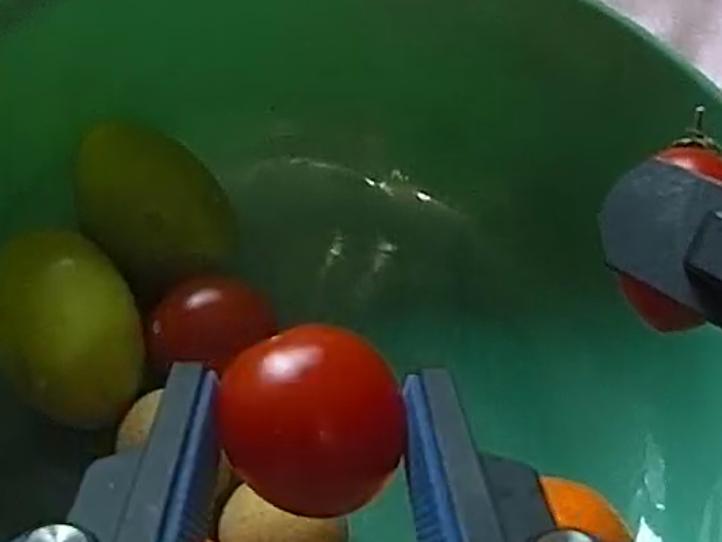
Input: Suppose a cable pulls the green fruit at pixel (65, 328) and the red tomato at pixel (314, 426) toward the lens at the same speed. Does the red tomato at pixel (314, 426) arrive first?
Output: yes
Input: If this photo were placed immediately to the left of another photo, would the cherry tomato at pixel (209, 323) be closer to the join than to this photo's outer edge?
Output: no
Input: Relative to the cherry tomato at pixel (209, 323), is steering to the right a move toward or away from it?
Output: away from
Input: Laying a cloth over one half of the frame, right or left, which half leaves the green fruit at pixel (65, 328) covered?
Output: left
